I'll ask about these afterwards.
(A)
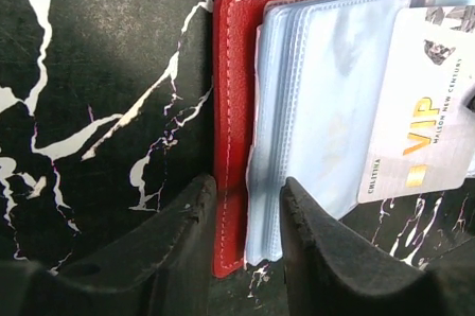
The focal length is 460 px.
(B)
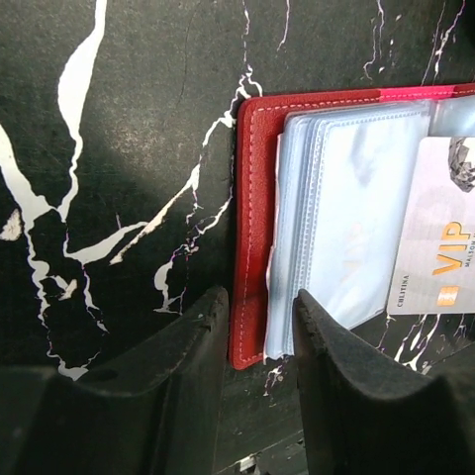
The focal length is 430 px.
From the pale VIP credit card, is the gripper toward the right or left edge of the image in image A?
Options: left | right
left
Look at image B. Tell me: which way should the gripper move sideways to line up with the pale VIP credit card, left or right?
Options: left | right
right
